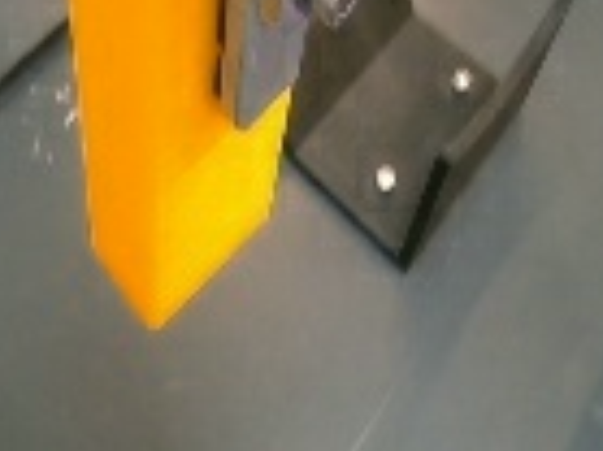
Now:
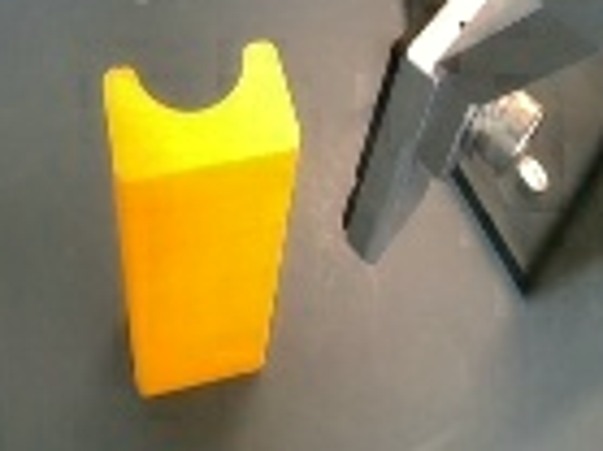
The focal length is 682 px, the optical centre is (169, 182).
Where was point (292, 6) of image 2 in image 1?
hidden
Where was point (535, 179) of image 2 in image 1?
[387, 183]
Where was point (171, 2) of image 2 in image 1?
[73, 149]
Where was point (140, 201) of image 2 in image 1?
moved
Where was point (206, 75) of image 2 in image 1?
hidden
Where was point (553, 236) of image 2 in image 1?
[415, 229]
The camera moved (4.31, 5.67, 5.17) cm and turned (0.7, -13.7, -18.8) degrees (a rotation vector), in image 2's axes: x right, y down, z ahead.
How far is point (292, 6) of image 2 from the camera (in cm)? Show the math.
Match in image 1: hidden, so can't triangulate
Depth by eye ≈ 33.9 cm
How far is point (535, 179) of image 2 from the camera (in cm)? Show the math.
Match in image 1: (387, 183)
Lens distortion: small
Corrected for the turn = (387, 183) rotated by (-0.7, 13.7, 18.8) degrees = (567, 299)
Disparity in y = 299 − 179 = 120 px
Pixels from centre = 299 − 182 = 117 px
Depth = (focal length × move down − pixels from centre × move ahead) ÷ disparity = (682 × 5.67 − 117 × 5.17) ÷ 120 = (3866.94 − 604.89) ÷ 120 = 3262.05 ÷ 120 = 27.2 cm
